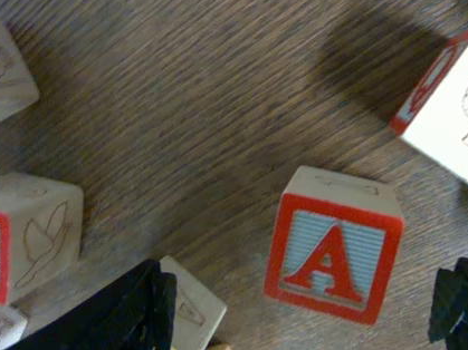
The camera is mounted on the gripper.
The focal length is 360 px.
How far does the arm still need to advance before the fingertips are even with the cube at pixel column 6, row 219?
15mm
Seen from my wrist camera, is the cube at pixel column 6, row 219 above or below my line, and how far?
9mm up
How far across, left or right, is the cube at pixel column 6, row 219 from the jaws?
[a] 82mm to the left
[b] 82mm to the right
a
